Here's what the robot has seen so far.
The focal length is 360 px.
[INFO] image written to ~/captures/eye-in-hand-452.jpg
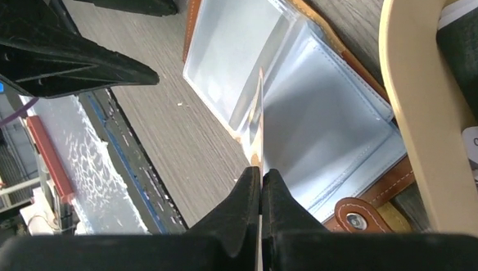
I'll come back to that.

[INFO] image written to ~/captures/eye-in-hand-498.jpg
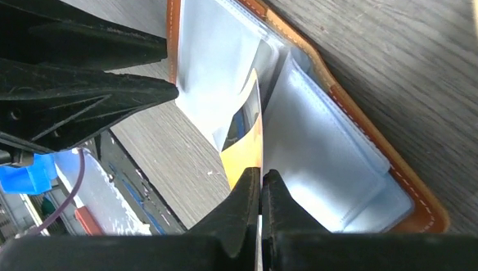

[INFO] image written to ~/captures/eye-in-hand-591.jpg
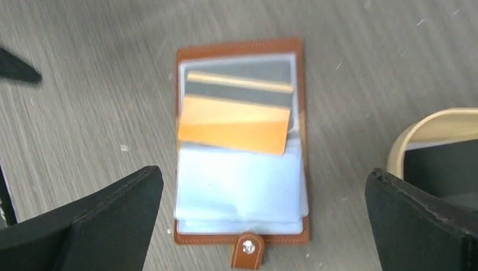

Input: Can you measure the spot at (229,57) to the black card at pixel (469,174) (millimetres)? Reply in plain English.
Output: About 194 mm apart.
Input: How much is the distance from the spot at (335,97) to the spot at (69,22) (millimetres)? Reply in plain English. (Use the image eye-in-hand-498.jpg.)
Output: ~139 mm
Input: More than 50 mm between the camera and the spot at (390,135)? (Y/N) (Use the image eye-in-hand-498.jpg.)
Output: Y
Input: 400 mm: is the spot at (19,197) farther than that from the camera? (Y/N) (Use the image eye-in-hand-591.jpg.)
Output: N
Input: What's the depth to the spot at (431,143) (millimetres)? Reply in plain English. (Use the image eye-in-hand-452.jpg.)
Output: About 98 mm.
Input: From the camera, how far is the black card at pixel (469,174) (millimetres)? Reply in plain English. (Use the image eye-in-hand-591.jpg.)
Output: 230 mm.
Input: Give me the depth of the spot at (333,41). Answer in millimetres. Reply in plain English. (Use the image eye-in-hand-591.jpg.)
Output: I'd say 272 mm.
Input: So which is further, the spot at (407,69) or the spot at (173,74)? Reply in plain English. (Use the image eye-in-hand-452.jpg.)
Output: The more distant is the spot at (173,74).
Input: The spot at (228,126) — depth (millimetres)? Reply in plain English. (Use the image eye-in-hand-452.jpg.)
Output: 219 mm, roughly.
